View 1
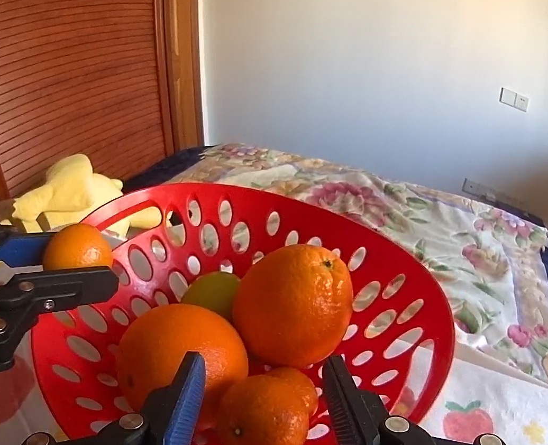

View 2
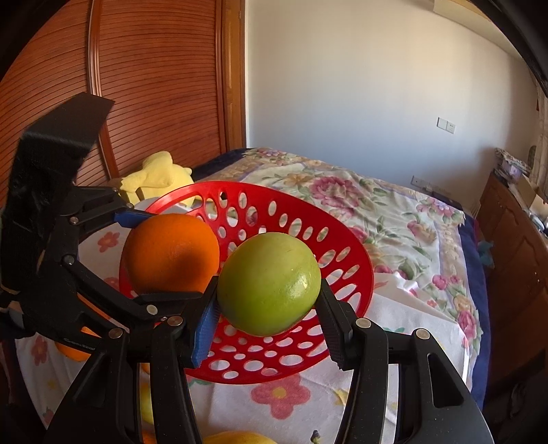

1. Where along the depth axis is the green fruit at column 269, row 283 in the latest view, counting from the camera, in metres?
0.083 m, roughly.
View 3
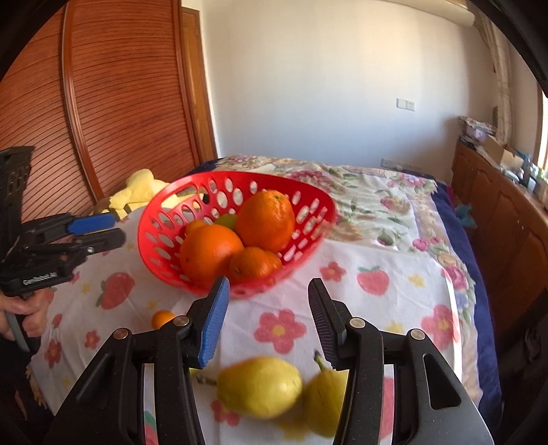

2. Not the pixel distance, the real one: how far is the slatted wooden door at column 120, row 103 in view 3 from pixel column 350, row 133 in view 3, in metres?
~1.799 m
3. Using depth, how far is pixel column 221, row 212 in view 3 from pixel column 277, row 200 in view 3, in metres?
Looks like 0.126 m.
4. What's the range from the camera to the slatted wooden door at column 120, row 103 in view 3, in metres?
Close to 0.647 m.
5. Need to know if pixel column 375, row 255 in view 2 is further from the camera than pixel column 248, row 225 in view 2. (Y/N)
Y
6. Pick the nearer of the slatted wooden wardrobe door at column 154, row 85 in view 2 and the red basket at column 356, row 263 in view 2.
I'd say the red basket.
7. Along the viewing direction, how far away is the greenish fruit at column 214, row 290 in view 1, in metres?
Roughly 0.235 m from the viewpoint.
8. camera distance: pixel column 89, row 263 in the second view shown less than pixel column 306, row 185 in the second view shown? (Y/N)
Y
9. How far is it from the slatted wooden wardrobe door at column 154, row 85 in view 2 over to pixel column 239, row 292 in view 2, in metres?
approx 0.979 m
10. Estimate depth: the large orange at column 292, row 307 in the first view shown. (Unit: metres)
It's about 0.177 m away.
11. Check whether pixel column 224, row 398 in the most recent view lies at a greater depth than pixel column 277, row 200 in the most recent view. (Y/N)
N
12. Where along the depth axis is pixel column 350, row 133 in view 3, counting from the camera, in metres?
I'd say 1.708 m.
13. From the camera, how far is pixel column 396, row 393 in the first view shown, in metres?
0.137 m, roughly.
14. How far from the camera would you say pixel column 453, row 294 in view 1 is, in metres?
0.686 m, roughly.
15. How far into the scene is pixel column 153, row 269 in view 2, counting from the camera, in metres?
That's 0.125 m.
